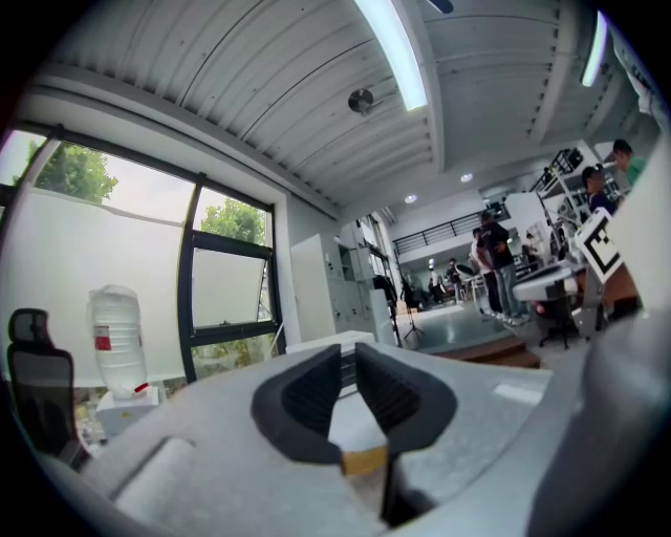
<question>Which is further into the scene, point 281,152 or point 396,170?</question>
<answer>point 396,170</answer>
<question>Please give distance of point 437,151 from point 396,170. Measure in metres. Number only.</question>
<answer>0.63</answer>
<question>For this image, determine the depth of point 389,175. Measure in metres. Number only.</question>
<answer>2.11</answer>
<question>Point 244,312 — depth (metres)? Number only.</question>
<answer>1.42</answer>
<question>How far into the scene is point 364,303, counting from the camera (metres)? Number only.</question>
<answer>1.80</answer>
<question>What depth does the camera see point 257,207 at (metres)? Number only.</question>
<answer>1.69</answer>
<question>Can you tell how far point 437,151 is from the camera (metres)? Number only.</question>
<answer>1.52</answer>
